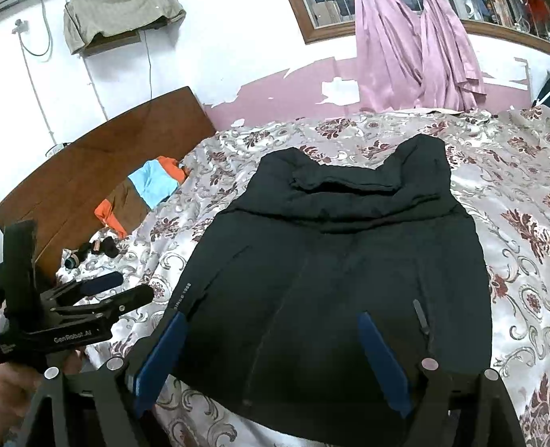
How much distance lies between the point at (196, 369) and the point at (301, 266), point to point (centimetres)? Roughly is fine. Approximately 23 centimetres.
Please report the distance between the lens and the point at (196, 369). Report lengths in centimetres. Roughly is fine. It's about 29 centimetres away.
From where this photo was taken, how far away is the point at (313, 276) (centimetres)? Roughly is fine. The point at (313, 276) sits about 36 centimetres away.
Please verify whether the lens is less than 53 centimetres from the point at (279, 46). No
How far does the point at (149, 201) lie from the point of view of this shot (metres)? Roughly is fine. I'd estimate 1.03 metres.
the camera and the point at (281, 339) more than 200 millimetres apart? Yes
